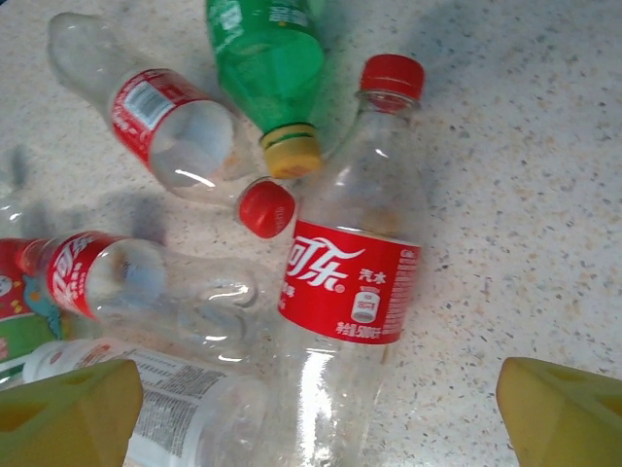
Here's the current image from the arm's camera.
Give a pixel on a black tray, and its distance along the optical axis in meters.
Can't see any black tray
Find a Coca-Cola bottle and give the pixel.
350,292
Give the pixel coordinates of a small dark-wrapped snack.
No small dark-wrapped snack in view
